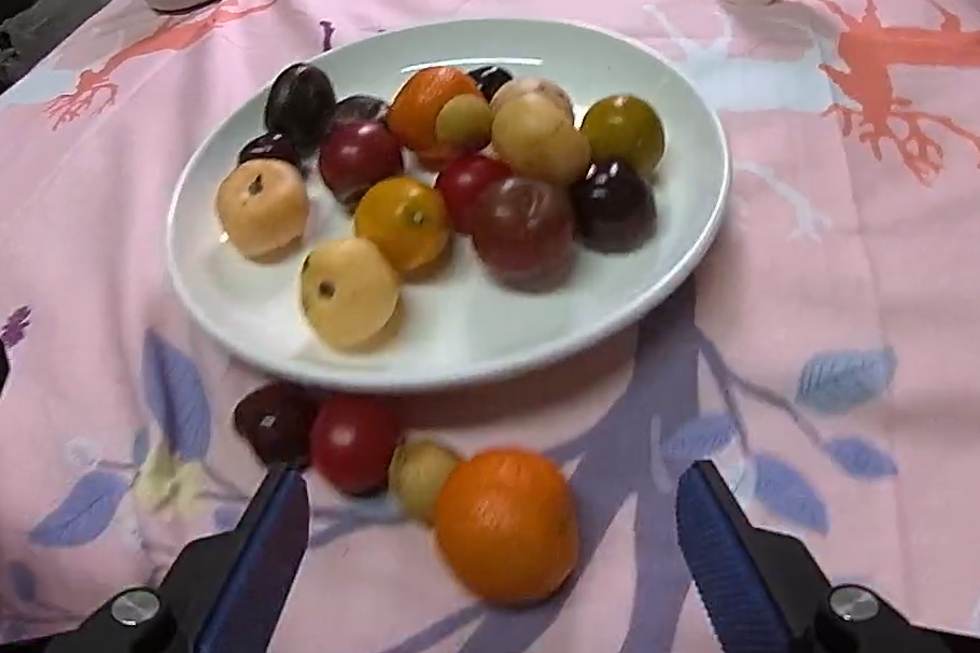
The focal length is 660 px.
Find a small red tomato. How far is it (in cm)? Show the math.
Location: (358, 434)
Edge pixels: (338, 490), (369, 398)
Size in pixels = √((369 - 338)² + (490 - 398)²) = 97 px
True size ≈ 3.2 cm
Distance = focal length · true size / size in pixels = 660 · 3.2 / 97 = 21.8 cm
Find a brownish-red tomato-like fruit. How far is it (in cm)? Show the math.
Location: (519, 225)
Edge pixels: (522, 178), (522, 285)
Size in pixels = 285 - 178 = 107 px
True size ≈ 4.0 cm
Distance = focal length · true size / size in pixels = 660 · 4.0 / 107 = 24.7 cm
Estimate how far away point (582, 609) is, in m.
0.18
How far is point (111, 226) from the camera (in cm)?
33.6
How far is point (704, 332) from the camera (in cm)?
24.1
